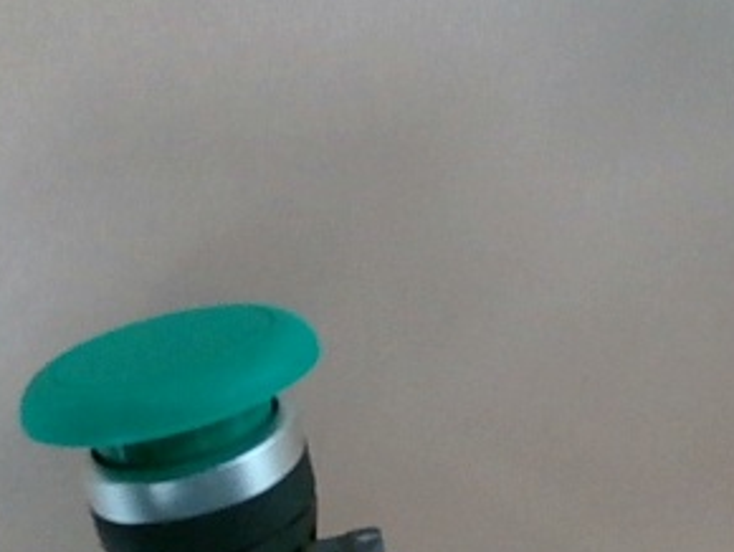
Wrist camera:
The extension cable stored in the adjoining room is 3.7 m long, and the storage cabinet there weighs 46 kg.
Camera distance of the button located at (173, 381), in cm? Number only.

12.7

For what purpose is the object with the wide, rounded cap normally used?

It is normally pressed by hand to operate a machine or an electrical circuit.

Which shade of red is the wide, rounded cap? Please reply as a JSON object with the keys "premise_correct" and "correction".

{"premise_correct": false, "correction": "The cap is not red; it is green."}

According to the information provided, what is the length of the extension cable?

The extension cable is 3.7 m long.

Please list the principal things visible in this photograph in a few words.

A green mushroom-head push button and a plain beige-grey background.

